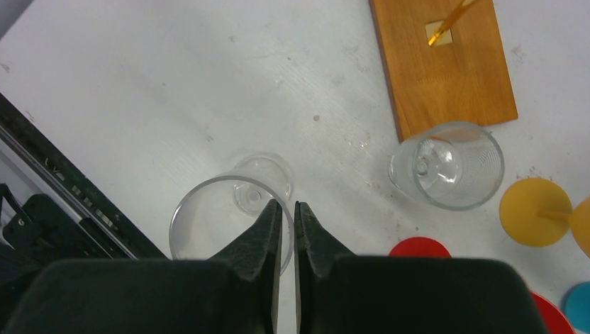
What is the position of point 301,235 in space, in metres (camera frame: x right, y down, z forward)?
(0.002, 0.022, 0.100)

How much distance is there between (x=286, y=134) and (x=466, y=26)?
0.22 m

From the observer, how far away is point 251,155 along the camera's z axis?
35.6cm

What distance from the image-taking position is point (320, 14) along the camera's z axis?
0.35m

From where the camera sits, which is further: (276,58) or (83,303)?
(276,58)

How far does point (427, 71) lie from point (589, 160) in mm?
202

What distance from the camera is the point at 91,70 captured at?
37.3 centimetres

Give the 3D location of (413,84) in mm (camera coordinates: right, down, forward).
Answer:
(125, -87, 324)

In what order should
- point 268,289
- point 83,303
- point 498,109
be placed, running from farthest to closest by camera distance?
point 498,109 > point 268,289 > point 83,303

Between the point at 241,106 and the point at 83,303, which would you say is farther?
the point at 241,106

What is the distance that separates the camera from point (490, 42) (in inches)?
12.55

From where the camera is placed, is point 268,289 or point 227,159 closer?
point 268,289

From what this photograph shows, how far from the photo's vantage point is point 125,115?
14.54 inches

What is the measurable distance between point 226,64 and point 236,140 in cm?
8.9

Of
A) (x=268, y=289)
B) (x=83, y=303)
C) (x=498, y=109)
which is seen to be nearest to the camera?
(x=83, y=303)

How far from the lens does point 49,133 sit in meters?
0.38

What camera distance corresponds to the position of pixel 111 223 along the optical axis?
374 millimetres

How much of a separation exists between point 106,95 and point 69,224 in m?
0.16

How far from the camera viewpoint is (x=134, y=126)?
0.37 metres

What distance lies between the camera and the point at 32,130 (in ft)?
1.26

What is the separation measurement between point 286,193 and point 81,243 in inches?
10.01

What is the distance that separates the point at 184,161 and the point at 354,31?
249 mm

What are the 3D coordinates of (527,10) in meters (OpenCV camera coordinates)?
(0.257, -0.172, 0.336)
